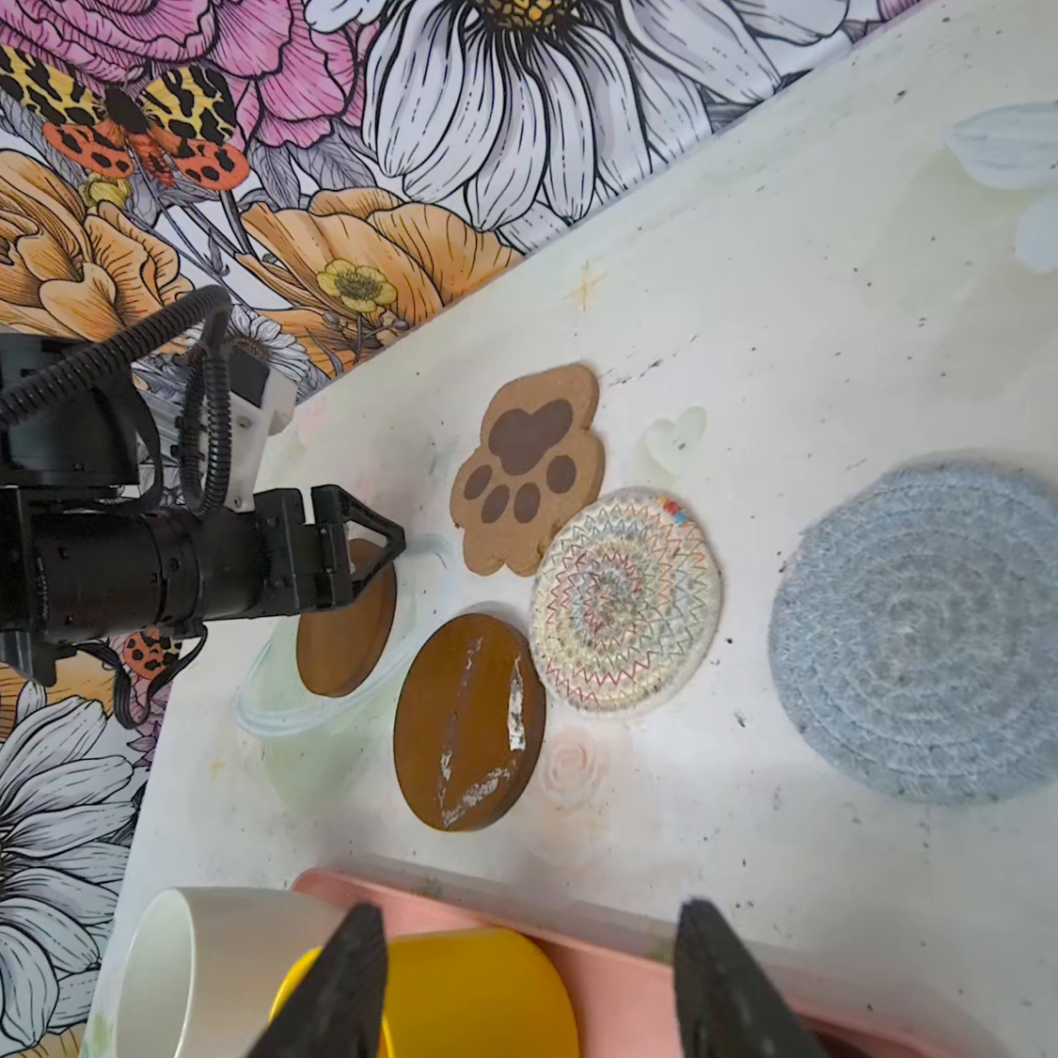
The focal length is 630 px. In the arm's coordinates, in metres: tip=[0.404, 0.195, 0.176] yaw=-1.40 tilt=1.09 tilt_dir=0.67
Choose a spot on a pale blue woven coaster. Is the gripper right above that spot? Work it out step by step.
Pale blue woven coaster: at (954, 633)
Where the gripper would land: (862, 903)
Error right in the image ≈ 0.046 m
Error up in the image ≈ 0.074 m
Image right, in the arm's axes = (cos(yaw), sin(yaw)) = (cos(-1.40), sin(-1.40)) = (0.170, -0.985)
Image up, in the arm's axes = (-sin(yaw), cos(yaw)) = (0.985, 0.170)
Move = error right × image right + error up × image up = 0.046 × (0.170, -0.985) + 0.074 × (0.985, 0.170) = (0.081, -0.033) m
Goal = tip + move = (0.404, 0.195) + (0.081, -0.033) = (0.485, 0.162) m
Distance to move = √(0.081² + (-0.033)²) = 0.087 m
Lined up (within 0.02 m)? 0.087 ≥ 0.02, so no
